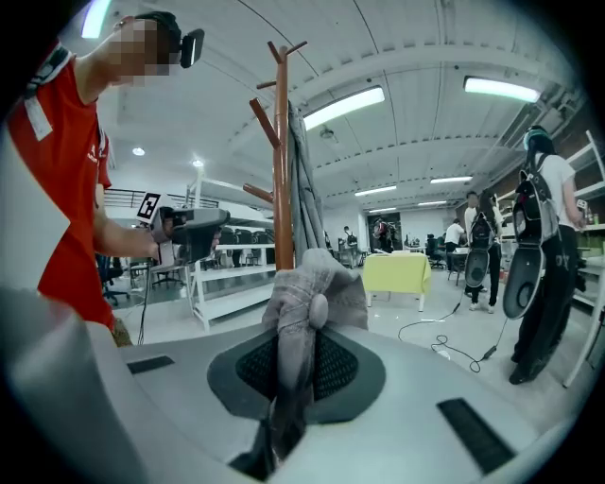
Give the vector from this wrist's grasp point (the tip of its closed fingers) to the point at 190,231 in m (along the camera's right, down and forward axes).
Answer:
(-0.214, -0.075, 0.129)

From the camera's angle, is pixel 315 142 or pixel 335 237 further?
pixel 335 237

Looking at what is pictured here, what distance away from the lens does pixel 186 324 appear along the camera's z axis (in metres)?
1.316

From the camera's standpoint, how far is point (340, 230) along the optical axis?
551.1 cm

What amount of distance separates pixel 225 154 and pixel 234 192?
47.86 inches

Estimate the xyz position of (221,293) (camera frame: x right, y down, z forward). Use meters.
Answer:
(-1.380, 0.871, 2.139)

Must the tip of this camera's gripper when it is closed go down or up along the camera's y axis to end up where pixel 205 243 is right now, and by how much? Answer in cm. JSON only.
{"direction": "up", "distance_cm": 5.1}

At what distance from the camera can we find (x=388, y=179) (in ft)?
11.881

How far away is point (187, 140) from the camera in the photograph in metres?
1.728

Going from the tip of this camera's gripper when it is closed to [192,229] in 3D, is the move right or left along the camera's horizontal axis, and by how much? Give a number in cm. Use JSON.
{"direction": "left", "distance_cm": 21.0}

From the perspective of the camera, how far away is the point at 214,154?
7.490ft

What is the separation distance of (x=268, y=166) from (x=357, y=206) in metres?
3.612

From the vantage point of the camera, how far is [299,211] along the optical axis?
278 millimetres

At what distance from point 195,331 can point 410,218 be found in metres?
7.130

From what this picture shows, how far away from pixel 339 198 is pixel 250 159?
3.340 metres

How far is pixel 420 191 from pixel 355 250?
3405mm

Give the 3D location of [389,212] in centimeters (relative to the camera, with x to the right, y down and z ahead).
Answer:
(371.6, -128.7, 545.0)

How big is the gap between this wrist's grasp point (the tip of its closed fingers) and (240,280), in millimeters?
2806

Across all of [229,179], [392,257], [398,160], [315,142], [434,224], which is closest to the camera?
[392,257]

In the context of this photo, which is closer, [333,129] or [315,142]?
[333,129]

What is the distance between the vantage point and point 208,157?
232.5 cm

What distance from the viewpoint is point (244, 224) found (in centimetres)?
236.5

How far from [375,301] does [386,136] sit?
291.9 centimetres

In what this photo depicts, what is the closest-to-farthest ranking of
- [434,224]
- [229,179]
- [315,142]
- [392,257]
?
[392,257] → [315,142] → [229,179] → [434,224]

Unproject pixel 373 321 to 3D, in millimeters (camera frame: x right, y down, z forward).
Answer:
(887, 999, 1533)

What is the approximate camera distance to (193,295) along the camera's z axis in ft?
5.165

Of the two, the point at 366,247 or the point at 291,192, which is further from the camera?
the point at 366,247
